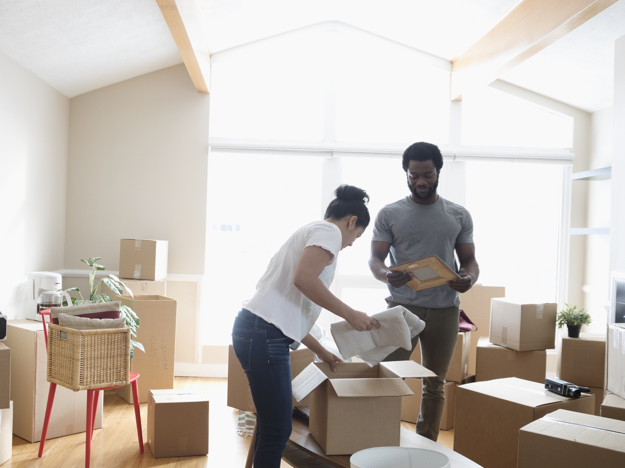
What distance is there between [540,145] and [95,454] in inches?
172

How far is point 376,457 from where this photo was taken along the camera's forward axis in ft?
6.09

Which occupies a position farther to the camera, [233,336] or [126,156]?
[126,156]

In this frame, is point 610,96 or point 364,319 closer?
point 364,319

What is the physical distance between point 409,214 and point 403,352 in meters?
0.64

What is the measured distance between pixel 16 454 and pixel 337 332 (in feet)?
6.64

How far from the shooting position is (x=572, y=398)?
2.59 meters

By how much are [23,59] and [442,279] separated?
311 cm

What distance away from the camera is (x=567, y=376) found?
3.65 meters

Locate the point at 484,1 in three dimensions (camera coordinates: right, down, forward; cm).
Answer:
(111, -153, 397)

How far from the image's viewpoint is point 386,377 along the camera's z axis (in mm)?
2270

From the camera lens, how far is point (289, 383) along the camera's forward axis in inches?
82.1

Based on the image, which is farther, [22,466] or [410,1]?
[410,1]

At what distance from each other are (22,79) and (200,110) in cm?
151

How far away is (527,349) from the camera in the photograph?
3735mm

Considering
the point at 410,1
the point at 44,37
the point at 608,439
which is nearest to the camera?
the point at 608,439

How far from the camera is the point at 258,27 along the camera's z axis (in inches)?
186

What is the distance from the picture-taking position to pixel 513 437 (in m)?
2.50

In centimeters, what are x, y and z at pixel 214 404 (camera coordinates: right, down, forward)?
(-71, 123, 410)

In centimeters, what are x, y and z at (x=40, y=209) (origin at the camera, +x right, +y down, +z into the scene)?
(-209, -19, 424)

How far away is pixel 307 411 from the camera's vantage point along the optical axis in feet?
8.31

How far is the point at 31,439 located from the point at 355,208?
2389 mm

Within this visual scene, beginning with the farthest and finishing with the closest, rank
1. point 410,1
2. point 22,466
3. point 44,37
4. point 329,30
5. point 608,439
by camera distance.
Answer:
1. point 329,30
2. point 410,1
3. point 44,37
4. point 22,466
5. point 608,439
